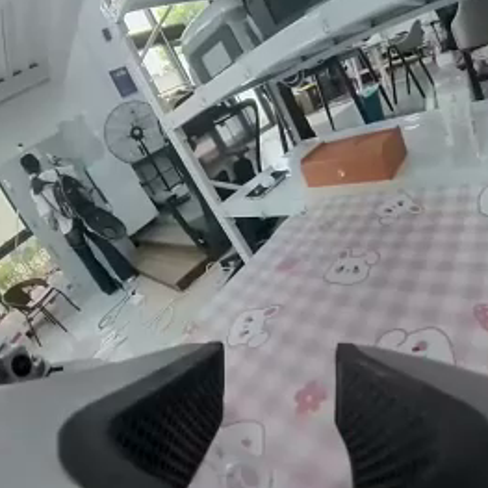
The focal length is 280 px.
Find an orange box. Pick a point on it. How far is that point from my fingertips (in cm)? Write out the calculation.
Where the fingertips would meet: at (262, 341), depth ≈ 10.7 cm
Orange box: at (375, 156), depth ≈ 60.2 cm
Forward = object depth - fingertip depth = 60.2 - 10.7 = 49.5 cm
Right of the fingertips ≈ 22.2 cm
Down from the fingertips ≈ -17.2 cm
Distance = sqrt(forward^2 + right^2 + down^2) = sqrt(49.5^2 + 22.2^2 + (-17.2)^2) = 56.9 cm
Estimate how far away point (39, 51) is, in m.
2.63
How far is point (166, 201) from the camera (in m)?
1.47
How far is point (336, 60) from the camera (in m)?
1.69
